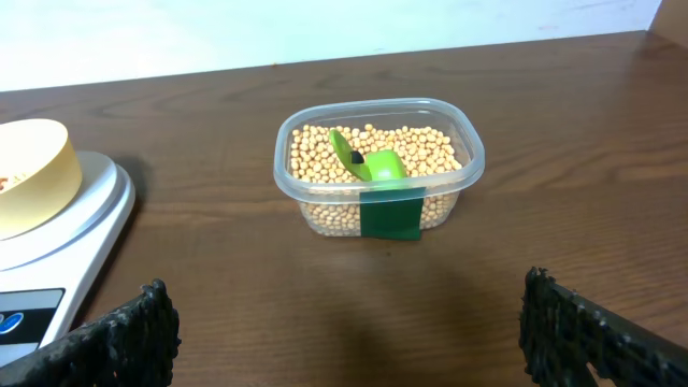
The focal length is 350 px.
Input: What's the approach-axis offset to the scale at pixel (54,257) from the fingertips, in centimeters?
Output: Along the gripper's pointing direction, the scale at pixel (54,257) lies ahead of the fingertips by 15.5 centimeters.
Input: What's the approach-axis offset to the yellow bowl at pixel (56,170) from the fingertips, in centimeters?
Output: Along the gripper's pointing direction, the yellow bowl at pixel (56,170) lies ahead of the fingertips by 18.1 centimeters.
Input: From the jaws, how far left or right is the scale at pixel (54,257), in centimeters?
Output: To line the gripper up with the scale at pixel (54,257), it needs to move 22.9 centimeters to the left.
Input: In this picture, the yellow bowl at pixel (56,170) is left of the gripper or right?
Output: To center on the yellow bowl at pixel (56,170), the arm must translate left.
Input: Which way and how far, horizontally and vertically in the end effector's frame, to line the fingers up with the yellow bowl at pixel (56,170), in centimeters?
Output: To line the gripper up with the yellow bowl at pixel (56,170) in its own frame, it should move 22.5 centimeters to the left and 2.7 centimeters down.
